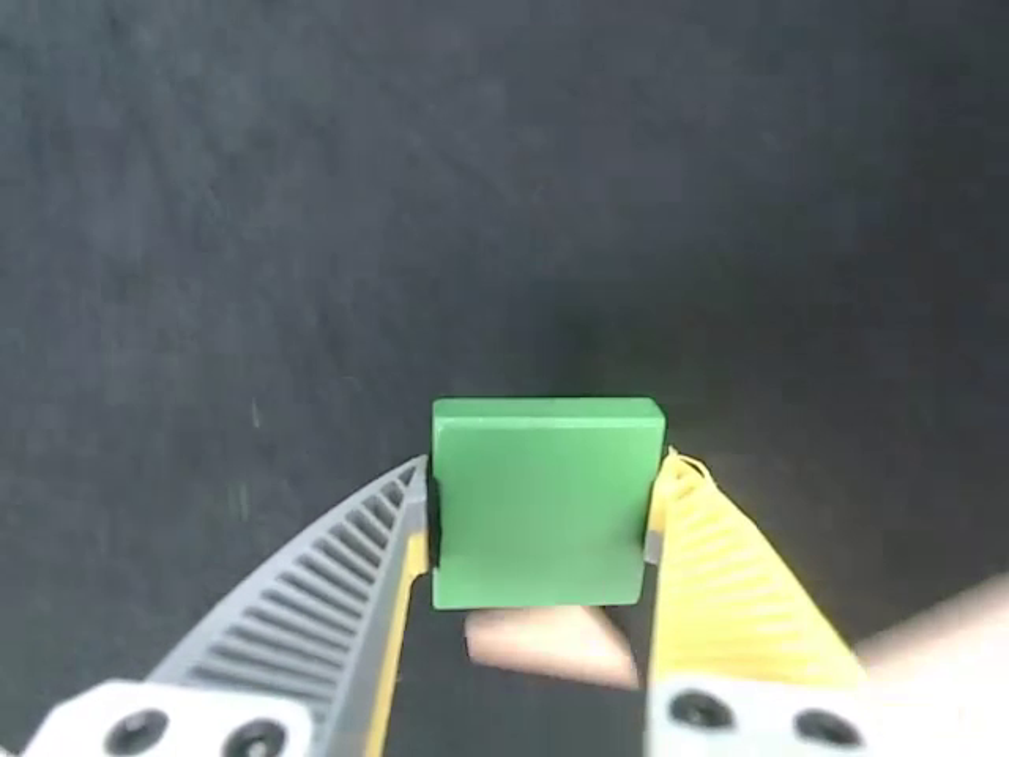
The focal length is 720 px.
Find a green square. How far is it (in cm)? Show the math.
Position in the image: (544, 480)
Edges: (440, 503), (647, 503)
Apparent span = 647 - 440 = 207 px
True span ≈ 3.6 cm
Depth = focal length × true span / apparent span = 720 × 3.6 / 207 = 12.5 cm
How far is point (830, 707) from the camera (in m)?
0.07
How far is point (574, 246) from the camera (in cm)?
13.6
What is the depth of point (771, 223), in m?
0.13
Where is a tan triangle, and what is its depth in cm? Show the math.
Position in the image: (562, 642)
Edges: (465, 627), (630, 650)
Apparent span = √((630 - 465)² + (650 - 627)²) = 167 px
True span ≈ 4.8 cm
Depth = focal length × true span / apparent span = 720 × 4.8 / 167 = 20.7 cm
